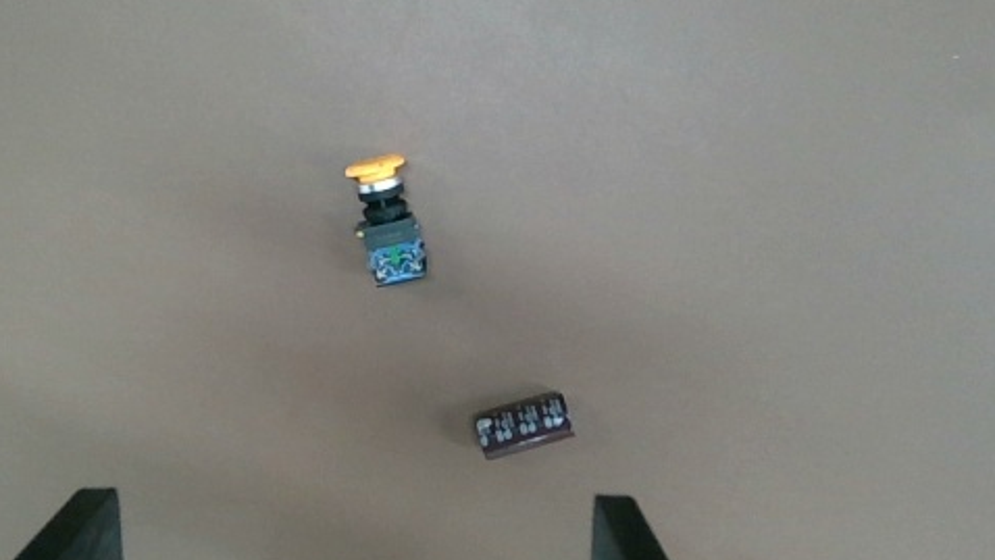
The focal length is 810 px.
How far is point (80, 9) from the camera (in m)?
0.537
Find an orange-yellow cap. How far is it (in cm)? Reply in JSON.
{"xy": [375, 169], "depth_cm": 50.9}
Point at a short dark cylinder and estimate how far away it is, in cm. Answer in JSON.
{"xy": [521, 423], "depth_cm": 53.4}
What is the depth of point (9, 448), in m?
0.583
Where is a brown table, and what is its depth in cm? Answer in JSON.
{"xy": [746, 30], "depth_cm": 51.6}
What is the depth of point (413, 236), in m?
0.519
